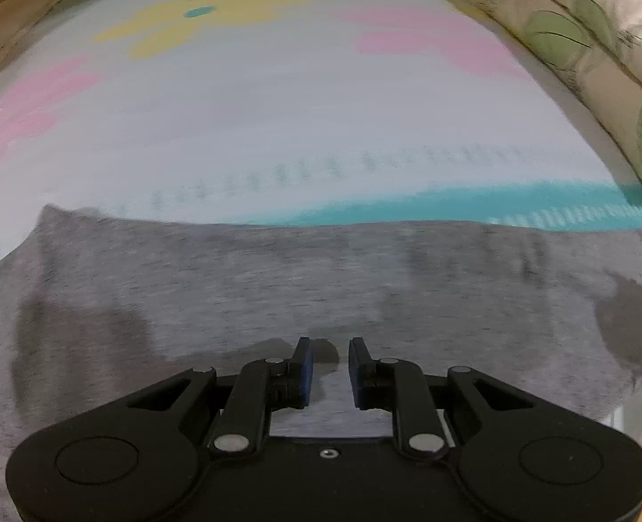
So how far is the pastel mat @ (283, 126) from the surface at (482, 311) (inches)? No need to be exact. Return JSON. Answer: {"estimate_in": 7}
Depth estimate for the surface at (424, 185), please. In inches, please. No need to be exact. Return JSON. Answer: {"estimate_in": 8}
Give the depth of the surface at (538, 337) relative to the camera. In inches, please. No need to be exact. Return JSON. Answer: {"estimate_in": 7}
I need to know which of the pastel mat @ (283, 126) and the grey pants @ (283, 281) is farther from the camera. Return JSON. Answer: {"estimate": "pastel mat"}
